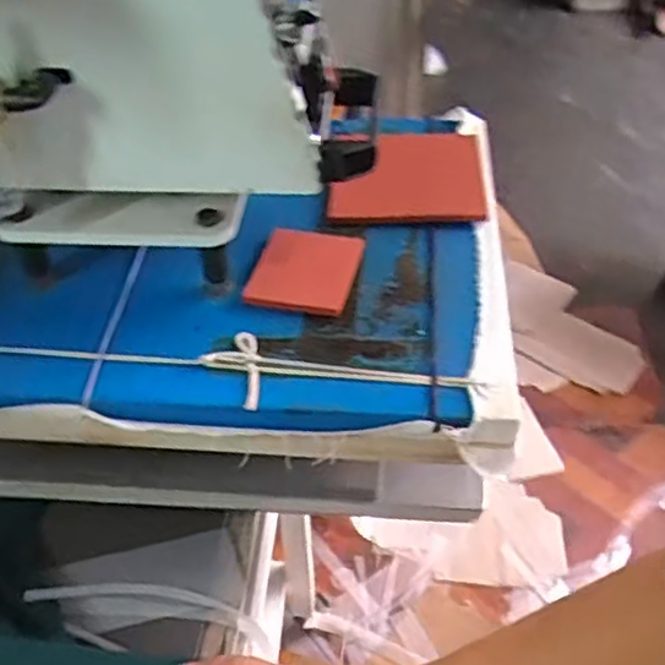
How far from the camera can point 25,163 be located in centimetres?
53.7

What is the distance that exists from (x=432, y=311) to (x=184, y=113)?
235 mm

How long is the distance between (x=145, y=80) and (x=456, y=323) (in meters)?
0.28

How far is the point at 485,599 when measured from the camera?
1.44 metres

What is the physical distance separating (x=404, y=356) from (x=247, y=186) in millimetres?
166

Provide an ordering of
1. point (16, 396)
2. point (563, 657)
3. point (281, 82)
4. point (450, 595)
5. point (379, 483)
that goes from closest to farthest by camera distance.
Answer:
point (563, 657) < point (281, 82) < point (16, 396) < point (379, 483) < point (450, 595)

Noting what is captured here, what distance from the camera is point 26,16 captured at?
0.47 meters

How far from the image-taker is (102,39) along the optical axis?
47.3 cm

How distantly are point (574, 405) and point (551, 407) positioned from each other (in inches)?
2.33

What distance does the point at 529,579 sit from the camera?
4.857 feet

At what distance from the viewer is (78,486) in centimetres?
64.1

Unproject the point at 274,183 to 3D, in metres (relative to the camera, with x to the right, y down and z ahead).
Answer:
(-0.041, -0.104, 0.534)

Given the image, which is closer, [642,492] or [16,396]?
[16,396]

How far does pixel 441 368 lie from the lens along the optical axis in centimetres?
54.4

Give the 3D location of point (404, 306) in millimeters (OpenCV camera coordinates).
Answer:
(55, -19, 590)

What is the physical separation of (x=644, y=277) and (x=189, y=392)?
1.86 meters

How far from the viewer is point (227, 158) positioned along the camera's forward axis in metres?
0.52

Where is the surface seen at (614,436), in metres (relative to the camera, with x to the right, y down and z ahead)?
(0.645, 0.241, 1.773)

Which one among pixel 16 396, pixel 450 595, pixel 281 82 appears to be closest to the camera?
pixel 281 82

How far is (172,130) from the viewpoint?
511 mm

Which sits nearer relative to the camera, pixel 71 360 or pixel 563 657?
pixel 563 657

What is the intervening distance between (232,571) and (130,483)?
0.12 meters

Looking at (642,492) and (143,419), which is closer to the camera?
(143,419)
